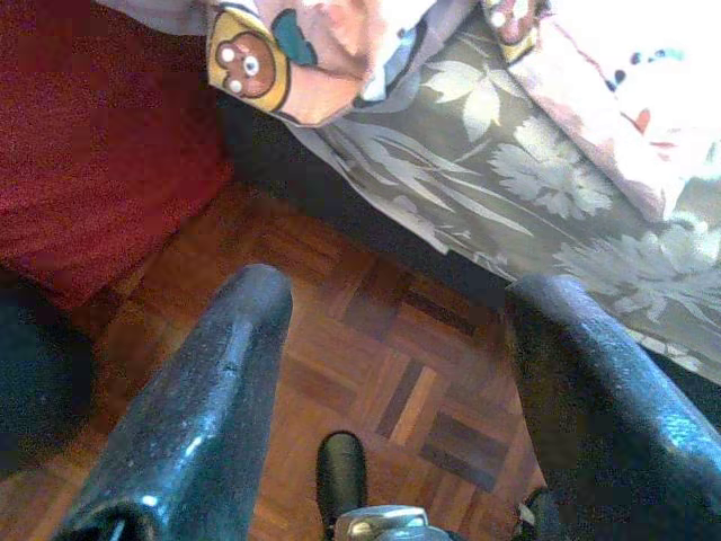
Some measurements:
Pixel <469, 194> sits 46 centimetres from the camera.
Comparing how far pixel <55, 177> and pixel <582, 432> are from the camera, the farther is pixel <55, 177>.
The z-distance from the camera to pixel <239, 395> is 6 centimetres.
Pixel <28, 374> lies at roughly 50 centimetres from the camera.
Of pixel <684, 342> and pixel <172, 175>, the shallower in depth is pixel <684, 342>.
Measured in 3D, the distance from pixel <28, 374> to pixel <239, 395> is 56 centimetres.
